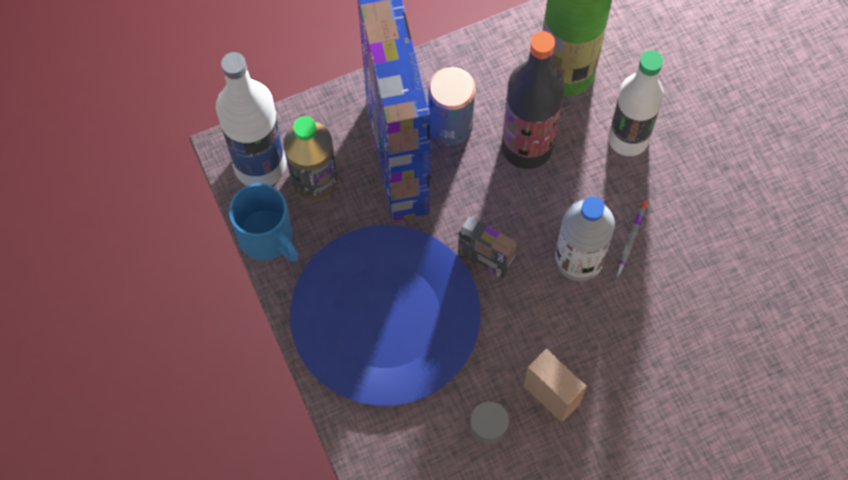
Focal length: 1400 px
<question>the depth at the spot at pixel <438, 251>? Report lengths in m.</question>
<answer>1.98 m</answer>
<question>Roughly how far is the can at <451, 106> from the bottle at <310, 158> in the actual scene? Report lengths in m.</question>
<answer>0.21 m</answer>
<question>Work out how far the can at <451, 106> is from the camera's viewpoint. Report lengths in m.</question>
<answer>1.94 m</answer>
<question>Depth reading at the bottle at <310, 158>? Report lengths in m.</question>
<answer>1.91 m</answer>
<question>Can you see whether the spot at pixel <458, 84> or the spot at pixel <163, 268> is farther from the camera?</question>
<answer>the spot at pixel <163, 268></answer>
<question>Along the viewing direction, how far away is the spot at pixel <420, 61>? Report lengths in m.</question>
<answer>2.11 m</answer>
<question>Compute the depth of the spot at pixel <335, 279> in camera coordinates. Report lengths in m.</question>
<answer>1.97 m</answer>
